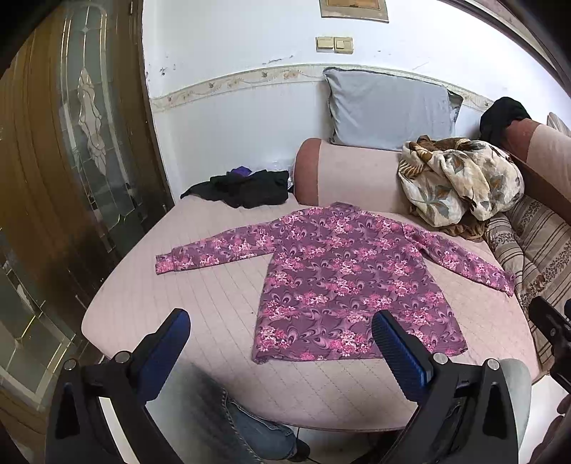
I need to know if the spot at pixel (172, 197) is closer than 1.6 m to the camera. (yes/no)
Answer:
Yes.
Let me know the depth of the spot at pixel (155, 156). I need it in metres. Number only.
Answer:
1.070
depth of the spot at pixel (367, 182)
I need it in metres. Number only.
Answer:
0.784
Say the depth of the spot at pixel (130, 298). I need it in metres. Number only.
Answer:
0.490
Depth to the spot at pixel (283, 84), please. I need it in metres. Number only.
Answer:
0.847
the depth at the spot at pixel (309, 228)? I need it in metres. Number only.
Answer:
0.647
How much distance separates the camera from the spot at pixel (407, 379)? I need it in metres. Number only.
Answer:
0.066
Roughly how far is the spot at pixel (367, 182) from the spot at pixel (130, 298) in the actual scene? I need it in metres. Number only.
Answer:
0.888
